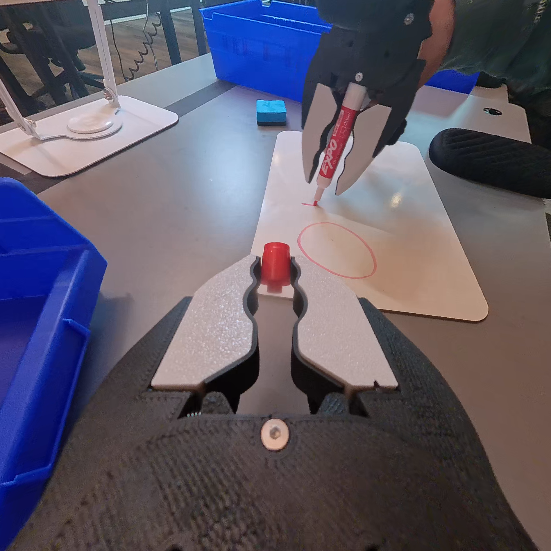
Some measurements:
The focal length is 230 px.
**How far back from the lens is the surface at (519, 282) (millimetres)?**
238 millimeters

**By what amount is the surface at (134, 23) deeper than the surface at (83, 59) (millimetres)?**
728 millimeters

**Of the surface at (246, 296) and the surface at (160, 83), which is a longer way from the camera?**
The surface at (160, 83)

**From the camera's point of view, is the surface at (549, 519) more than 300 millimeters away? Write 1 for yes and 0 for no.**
0

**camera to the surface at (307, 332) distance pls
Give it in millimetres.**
79 millimeters

